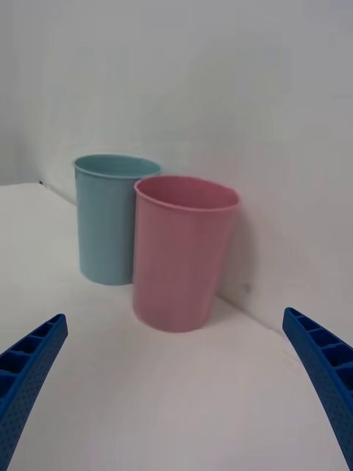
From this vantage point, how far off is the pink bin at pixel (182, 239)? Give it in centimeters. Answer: 40.4 cm.
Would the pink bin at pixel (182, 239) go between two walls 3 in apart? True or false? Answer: False.
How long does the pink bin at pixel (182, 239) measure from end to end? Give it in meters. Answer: 0.265 m.
